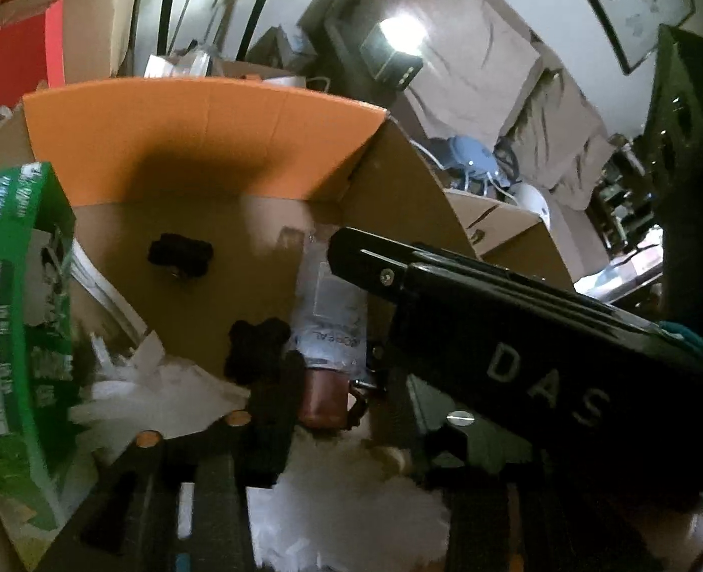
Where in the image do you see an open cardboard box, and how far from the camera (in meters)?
[202, 124], 0.15 metres

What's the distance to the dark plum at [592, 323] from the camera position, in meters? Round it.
not visible

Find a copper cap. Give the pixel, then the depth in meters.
[323, 396], 0.15 metres

